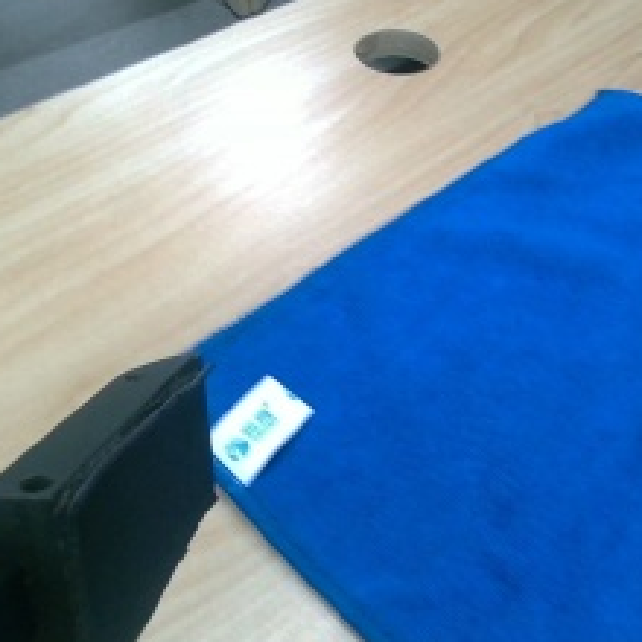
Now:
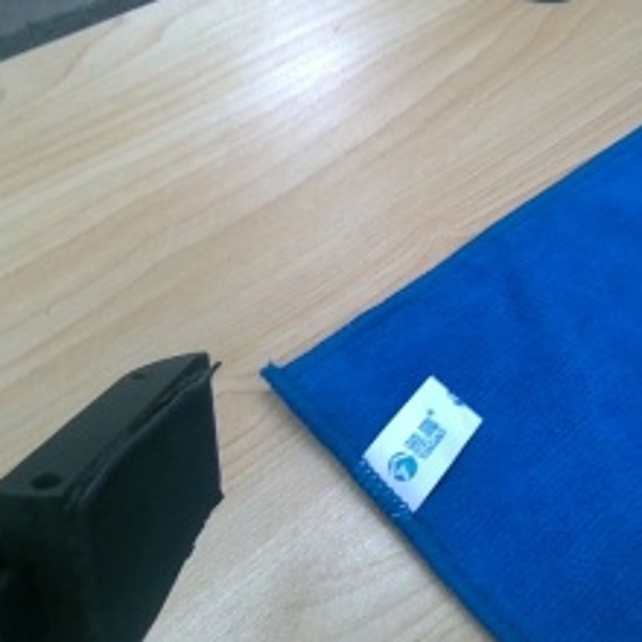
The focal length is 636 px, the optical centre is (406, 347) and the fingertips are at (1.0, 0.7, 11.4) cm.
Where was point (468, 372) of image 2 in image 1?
[305, 372]
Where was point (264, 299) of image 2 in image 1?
[135, 326]
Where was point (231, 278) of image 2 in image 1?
[108, 311]
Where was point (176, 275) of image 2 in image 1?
[61, 311]
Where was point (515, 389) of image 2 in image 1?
[344, 384]
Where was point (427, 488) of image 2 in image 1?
[258, 466]
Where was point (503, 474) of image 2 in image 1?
[330, 453]
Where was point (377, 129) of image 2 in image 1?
[247, 184]
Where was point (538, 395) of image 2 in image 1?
[365, 388]
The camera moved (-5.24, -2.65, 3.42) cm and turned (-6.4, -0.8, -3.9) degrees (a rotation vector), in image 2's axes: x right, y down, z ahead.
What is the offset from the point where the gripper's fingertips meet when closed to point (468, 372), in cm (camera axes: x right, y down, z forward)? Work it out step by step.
In image 1: (305, 372)
Lens distortion: small
With the camera's turn undone = (305, 372) rotated by (6.4, 0.8, 3.9) degrees = (315, 294)
Shift in x = 315 - 468 = -153 px
Pixels from centre = 315 - 406 = -91 px
Depth = (focal length × move right - pixels from centre × move ahead) / shift = (636 × (-5.24) - (-91) × 3.42) / (-153) = (-3332.64 - (-311.22)) / (-153) = -3021.42 / (-153) = 19.7 cm
Right of the camera = (x - centre x) × depth / focal length = (468 - 406) × 19.7 / 636 = 1.9 cm
Down from the camera = (y - centre y) × depth / focal length = (372 - 347) × 19.7 / 636 = 0.8 cm
Offset = (right, down, depth) - fingertips = (1.9, 0.8, 19.7) - (1.0, 0.7, 11.4) = (0.9, 0.1, 8.3) cm
Would closing now pinch that exact spot? no
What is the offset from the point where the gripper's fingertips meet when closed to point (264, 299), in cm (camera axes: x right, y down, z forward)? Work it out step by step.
In image 1: (135, 326)
Lens distortion: small
With the camera's turn undone = (135, 326) rotated by (6.4, 0.8, 3.9) degrees = (147, 236)
Shift in x = 147 - 264 = -117 px
Pixels from centre = 147 - 406 = -259 px
Depth = (focal length × move right - pixels from centre × move ahead) / shift = (636 × (-5.24) - (-259) × 3.42) / (-117) = (-3332.64 - (-885.78)) / (-117) = -2446.86 / (-117) = 20.9 cm
Right of the camera = (x - centre x) × depth / focal length = (264 - 406) × 20.9 / 636 = -4.7 cm
Down from the camera = (y - centre y) × depth / focal length = (299 - 347) × 20.9 / 636 = -1.6 cm
Offset = (right, down, depth) - fingertips = (-4.7, -1.6, 20.9) - (1.0, 0.7, 11.4) = (-5.7, -2.3, 9.5) cm
Would closing now pinch that exact spot? no
